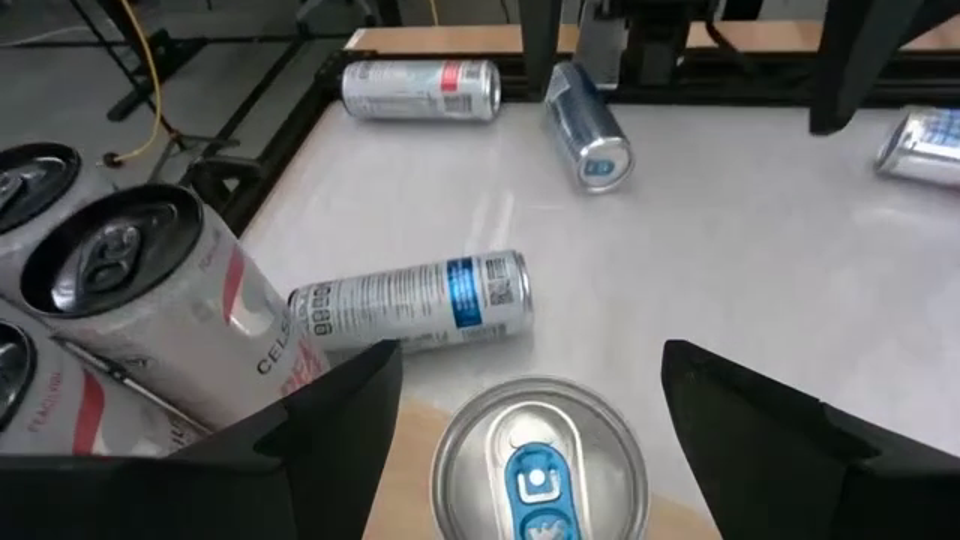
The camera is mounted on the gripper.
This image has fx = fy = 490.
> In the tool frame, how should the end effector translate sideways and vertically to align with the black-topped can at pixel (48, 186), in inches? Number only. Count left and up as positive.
[6.5, 1.0]
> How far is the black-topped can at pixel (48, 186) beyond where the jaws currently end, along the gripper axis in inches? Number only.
3.0
